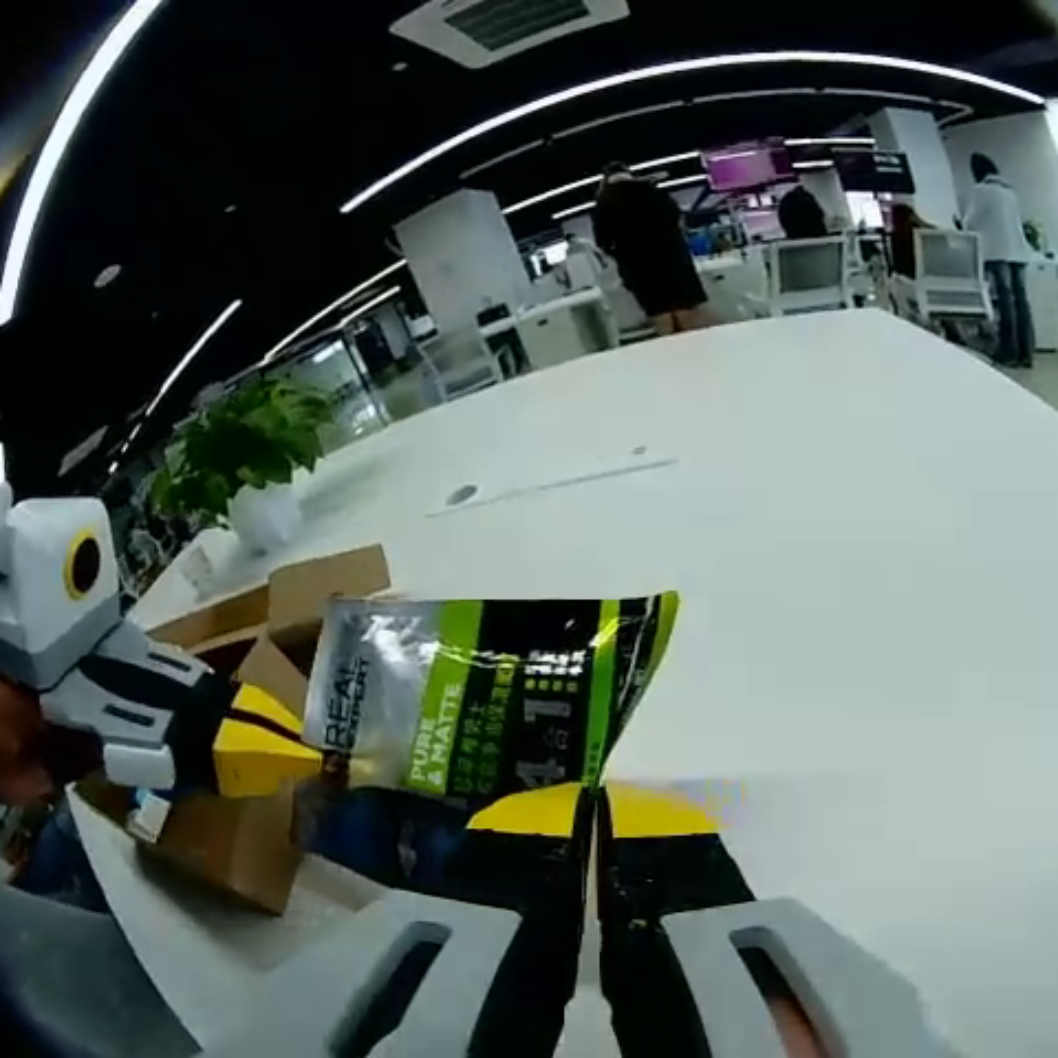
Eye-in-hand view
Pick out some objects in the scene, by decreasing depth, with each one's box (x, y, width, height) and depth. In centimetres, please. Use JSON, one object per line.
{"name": "white office chair", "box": [419, 326, 86, 75], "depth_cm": 307.7}
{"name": "white office chair", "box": [763, 236, 90, 81], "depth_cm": 177.4}
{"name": "green potted plant", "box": [152, 379, 181, 172], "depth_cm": 57.6}
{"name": "brown cardboard box", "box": [79, 544, 311, 371], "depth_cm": 23.8}

